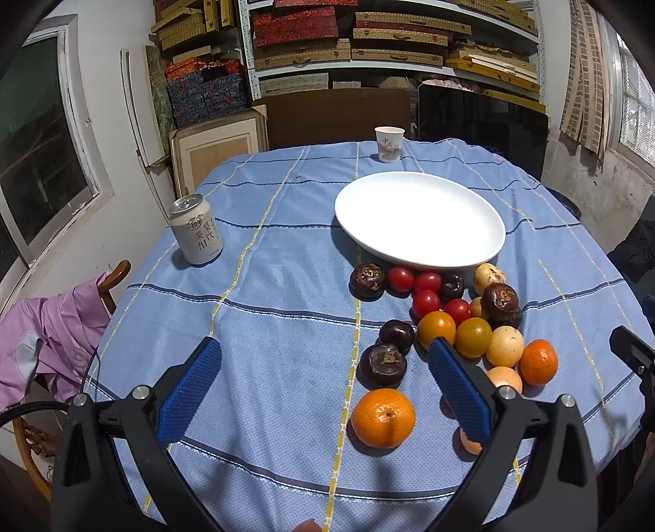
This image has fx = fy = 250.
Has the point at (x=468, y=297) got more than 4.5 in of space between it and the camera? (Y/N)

Y.

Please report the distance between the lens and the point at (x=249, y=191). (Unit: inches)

19.5 in.

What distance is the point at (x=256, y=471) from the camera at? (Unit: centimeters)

14.2 cm.

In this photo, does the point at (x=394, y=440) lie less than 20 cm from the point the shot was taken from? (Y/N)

Y.

